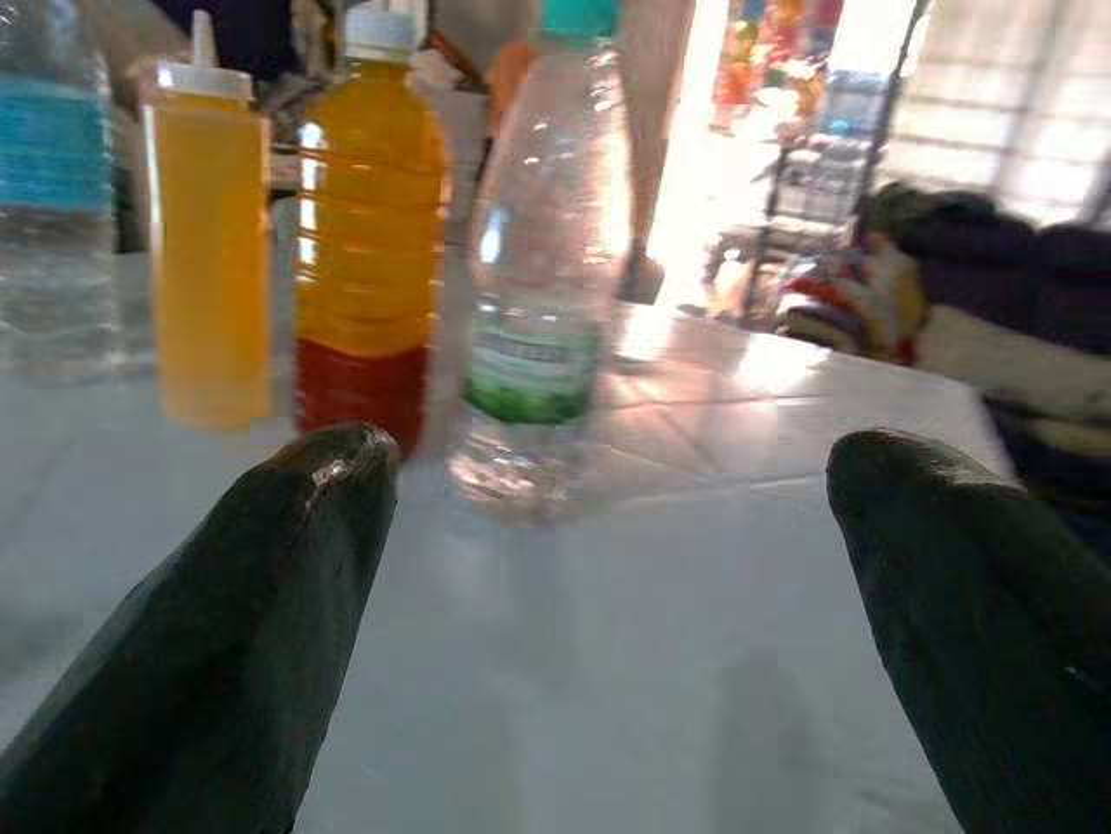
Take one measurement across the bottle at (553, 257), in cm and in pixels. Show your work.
Real size ≈ 6.0 cm
Opposite edges: (473, 247), (621, 267)
Apparent size = sqrt((621 - 473)^2 + (267 - 247)^2) = 149 px
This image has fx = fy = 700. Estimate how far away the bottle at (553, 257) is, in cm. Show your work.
Distance = focal length * real size / apparent size = 700 * 6.0 / 149 = 28.2 cm
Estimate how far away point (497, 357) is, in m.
0.287
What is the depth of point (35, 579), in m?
0.233
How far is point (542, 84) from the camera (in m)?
0.261
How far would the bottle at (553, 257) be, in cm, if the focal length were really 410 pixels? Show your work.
Distance = focal length * real size / apparent size = 410 * 6.0 / 149 = 16.5 cm
